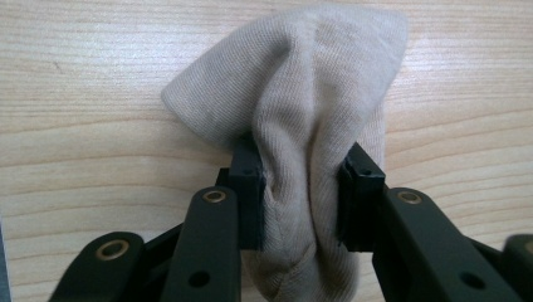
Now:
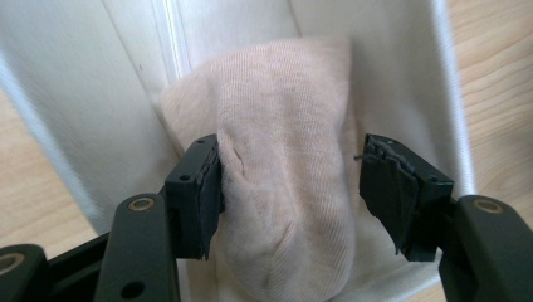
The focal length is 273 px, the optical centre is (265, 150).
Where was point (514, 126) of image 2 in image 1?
out of view
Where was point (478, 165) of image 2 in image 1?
out of view
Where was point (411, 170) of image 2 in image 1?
on the gripper
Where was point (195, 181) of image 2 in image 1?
on the gripper
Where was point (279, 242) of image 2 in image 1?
moved
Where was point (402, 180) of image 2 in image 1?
on the gripper
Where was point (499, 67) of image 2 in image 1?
out of view
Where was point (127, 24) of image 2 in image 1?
out of view
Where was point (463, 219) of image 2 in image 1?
on the gripper
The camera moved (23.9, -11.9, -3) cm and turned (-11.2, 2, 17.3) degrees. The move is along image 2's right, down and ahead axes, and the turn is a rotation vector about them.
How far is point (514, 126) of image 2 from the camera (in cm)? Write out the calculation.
In image 1: out of view, so can't triangulate
Estimated depth ≈ 22.3 cm
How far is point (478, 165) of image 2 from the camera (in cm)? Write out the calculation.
In image 1: out of view, so can't triangulate
Estimated depth ≈ 22.2 cm
